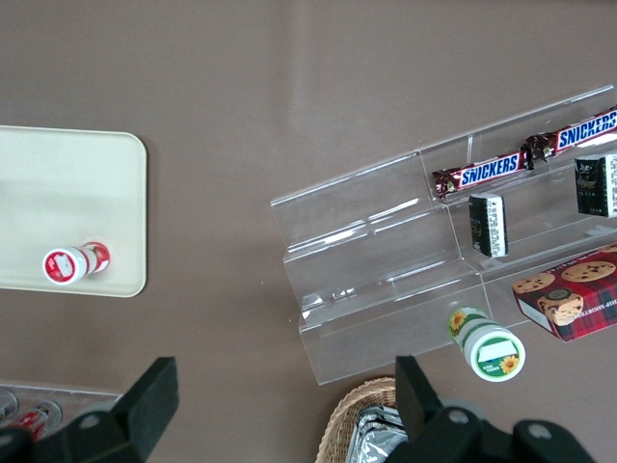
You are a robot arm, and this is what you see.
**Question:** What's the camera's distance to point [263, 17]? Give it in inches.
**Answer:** Around 21 in

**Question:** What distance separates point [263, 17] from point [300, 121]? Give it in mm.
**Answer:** Around 149 mm

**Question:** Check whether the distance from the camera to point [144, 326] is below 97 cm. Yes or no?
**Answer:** Yes

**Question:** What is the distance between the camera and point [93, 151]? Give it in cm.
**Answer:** Around 59 cm

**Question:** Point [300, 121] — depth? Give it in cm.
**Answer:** Around 56 cm

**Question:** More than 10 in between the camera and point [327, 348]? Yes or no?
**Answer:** Yes

